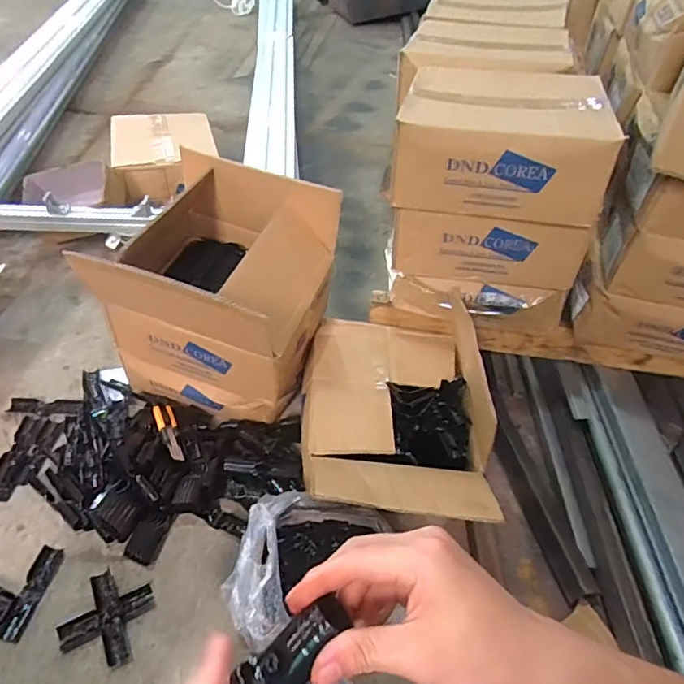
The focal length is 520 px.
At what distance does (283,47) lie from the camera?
1.860m

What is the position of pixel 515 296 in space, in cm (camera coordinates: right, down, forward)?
(30.7, -8.1, 91.7)

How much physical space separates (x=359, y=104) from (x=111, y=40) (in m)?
1.130

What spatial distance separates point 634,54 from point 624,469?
78.2cm

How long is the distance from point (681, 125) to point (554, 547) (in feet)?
2.133

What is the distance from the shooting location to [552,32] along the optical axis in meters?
1.085

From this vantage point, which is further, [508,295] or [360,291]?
[360,291]

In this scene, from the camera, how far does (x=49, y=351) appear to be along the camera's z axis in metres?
1.084

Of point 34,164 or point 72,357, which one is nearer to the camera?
point 72,357

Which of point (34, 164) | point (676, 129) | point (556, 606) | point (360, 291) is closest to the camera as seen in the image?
point (676, 129)

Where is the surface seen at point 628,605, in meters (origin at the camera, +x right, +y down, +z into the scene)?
(0.437, 0.403, 0.793)

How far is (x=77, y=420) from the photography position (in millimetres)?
960

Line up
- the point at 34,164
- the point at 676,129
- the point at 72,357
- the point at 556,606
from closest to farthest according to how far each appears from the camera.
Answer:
the point at 676,129, the point at 556,606, the point at 72,357, the point at 34,164

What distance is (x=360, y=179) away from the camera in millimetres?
1609

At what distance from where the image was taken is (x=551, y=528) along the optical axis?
87.2cm

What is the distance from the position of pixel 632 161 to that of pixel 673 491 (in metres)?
0.569

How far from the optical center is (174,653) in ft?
2.387

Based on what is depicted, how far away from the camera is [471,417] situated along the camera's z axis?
35.14 inches

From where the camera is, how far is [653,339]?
0.947 metres

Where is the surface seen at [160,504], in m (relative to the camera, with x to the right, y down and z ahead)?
(-0.282, 0.253, 0.806)

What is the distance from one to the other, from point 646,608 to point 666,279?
50.3 centimetres

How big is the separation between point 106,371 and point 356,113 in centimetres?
151.3
